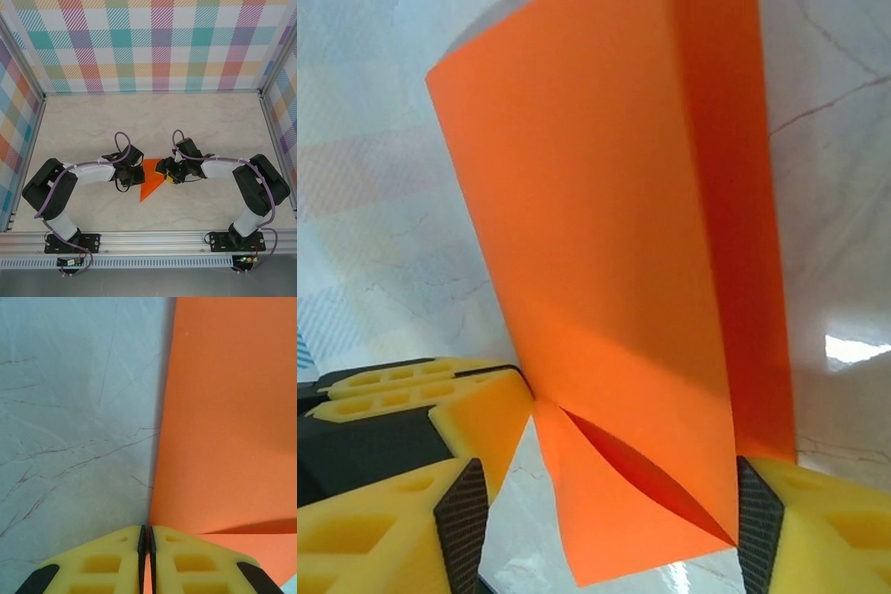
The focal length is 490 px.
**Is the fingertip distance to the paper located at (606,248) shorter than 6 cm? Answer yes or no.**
Yes.

